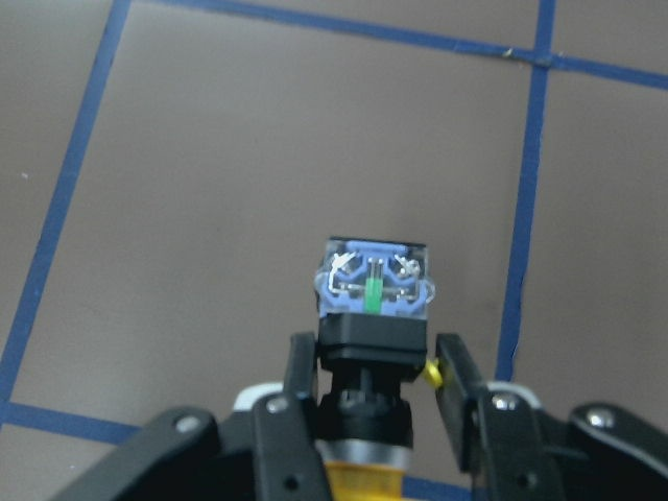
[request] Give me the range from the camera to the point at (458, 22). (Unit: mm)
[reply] 281 millimetres from the camera.
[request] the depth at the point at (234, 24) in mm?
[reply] 272 millimetres or so.
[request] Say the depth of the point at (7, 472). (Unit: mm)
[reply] It's 226 millimetres away.
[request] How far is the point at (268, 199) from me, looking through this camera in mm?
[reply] I'd estimate 256 millimetres.
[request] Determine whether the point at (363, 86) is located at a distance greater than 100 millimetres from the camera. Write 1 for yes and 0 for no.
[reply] 1
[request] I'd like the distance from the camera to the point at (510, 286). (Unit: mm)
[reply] I'd say 256 millimetres.
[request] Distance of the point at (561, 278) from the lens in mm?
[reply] Its depth is about 259 millimetres.
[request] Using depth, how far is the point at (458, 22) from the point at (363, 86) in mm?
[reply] Straight line: 69 millimetres.
